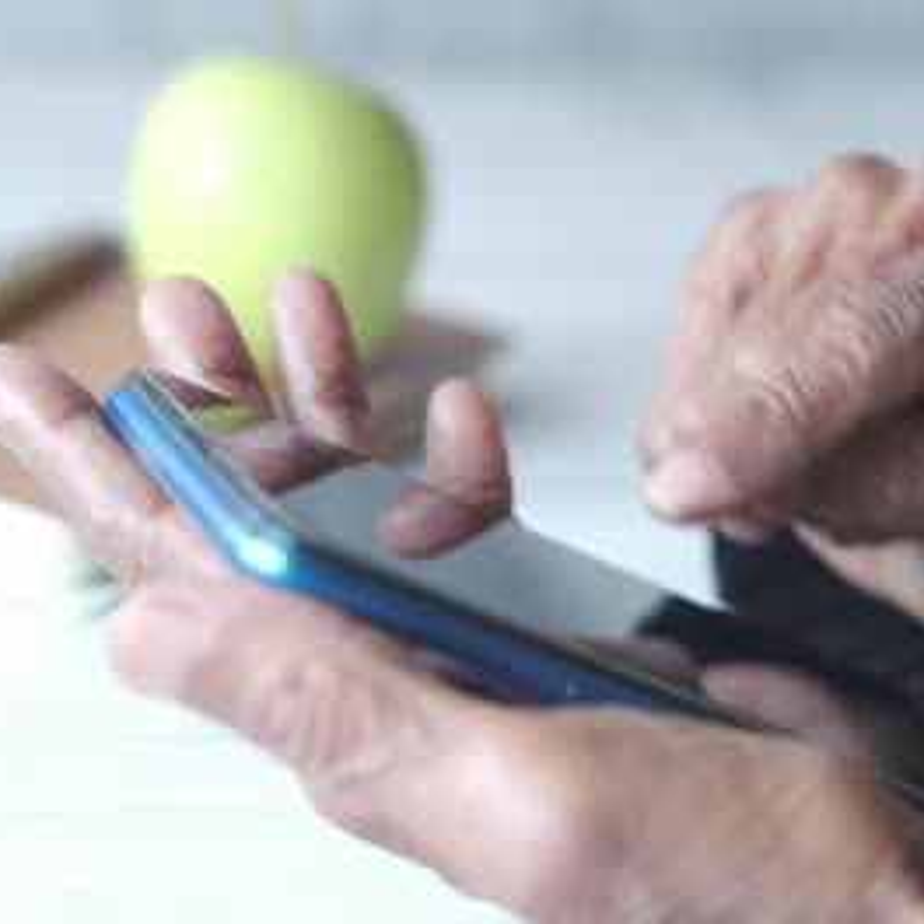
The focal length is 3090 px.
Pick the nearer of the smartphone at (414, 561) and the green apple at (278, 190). The smartphone
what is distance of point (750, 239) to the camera 68.7 centimetres
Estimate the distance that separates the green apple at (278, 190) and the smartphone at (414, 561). 33.3 centimetres
